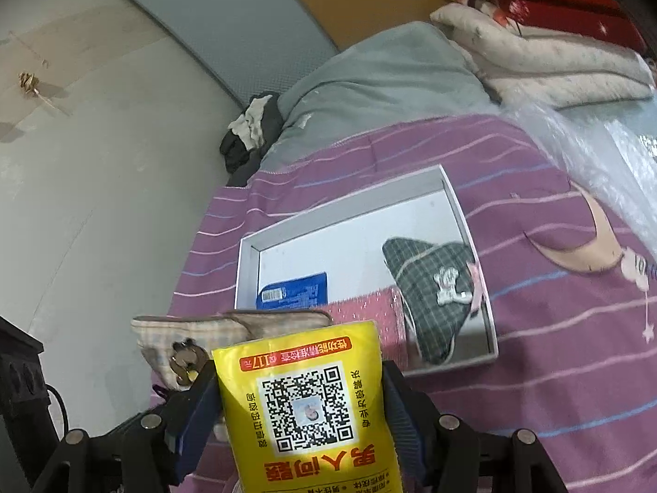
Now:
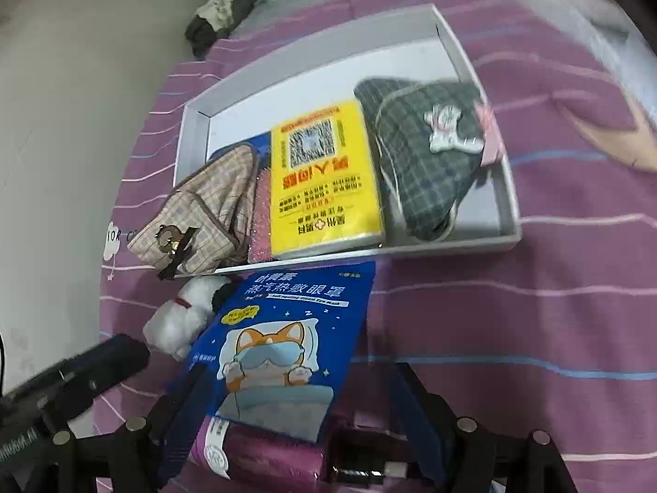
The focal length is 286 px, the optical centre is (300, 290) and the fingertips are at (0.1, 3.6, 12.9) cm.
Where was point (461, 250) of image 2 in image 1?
[459, 367]
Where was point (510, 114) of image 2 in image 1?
[494, 254]
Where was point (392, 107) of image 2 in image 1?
[411, 268]
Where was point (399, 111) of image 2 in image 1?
[416, 272]
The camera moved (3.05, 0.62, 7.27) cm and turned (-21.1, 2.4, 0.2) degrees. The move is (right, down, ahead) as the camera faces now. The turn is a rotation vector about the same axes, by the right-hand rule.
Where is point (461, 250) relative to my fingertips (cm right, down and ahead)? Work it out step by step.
Match in image 1: (459, 367)
Lens distortion: too large to triangulate
Depth ≈ 12.8 cm
Right of the camera ≈ 8.3 cm
Down from the camera ≈ -2.1 cm
From the fingertips = (right, down, depth) − fingertips = (8.3, -2.1, 12.8) − (0.1, 3.6, 12.9) = (8.2, -5.7, -0.1) cm
Is that point where the fingertips would close? no
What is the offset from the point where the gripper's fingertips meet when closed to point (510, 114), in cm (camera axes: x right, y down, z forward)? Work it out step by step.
Match in image 1: (494, 254)
Lens distortion: too large to triangulate
Depth ≈ 11.9 cm
Right of the camera ≈ 13.6 cm
Down from the camera ≈ -11.4 cm
From the fingertips = (right, down, depth) − fingertips = (13.6, -11.4, 11.9) − (0.1, 3.6, 12.9) = (13.5, -15.0, -1.0) cm
Is that point where the fingertips would close? no
